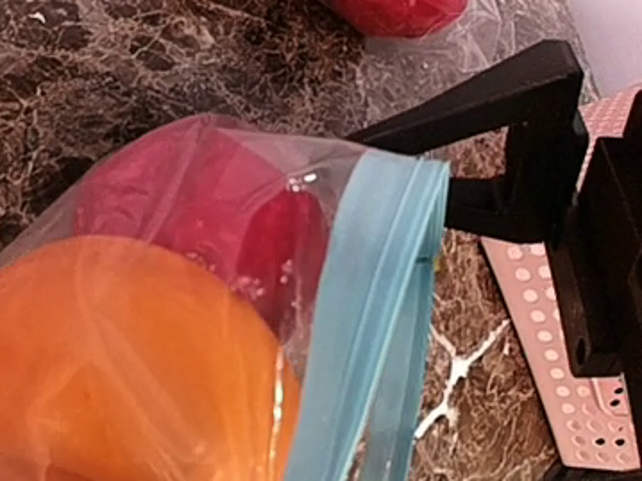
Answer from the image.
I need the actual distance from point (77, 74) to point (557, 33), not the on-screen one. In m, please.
About 0.505m.
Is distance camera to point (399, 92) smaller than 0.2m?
No.
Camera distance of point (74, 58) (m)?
About 0.202m from the camera.
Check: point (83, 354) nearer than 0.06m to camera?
No.
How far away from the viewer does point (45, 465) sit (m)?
That's 0.097m.
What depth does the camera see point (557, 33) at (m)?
Looks like 0.562m.
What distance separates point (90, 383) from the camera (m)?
It's roughly 0.100m from the lens.
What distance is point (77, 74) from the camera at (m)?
I'd estimate 0.202m.
